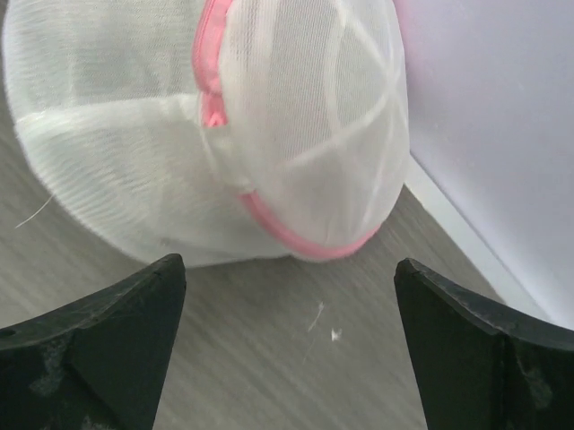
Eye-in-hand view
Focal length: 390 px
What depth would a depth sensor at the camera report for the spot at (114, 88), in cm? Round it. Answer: Roughly 16 centimetres
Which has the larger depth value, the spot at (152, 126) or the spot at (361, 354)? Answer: The spot at (361, 354)
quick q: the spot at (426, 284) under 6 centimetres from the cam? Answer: No
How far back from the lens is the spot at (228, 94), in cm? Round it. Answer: Roughly 12 centimetres
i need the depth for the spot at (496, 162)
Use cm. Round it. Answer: Roughly 24 centimetres
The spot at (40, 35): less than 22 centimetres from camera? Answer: Yes
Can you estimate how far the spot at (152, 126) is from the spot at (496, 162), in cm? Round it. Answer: Roughly 20 centimetres
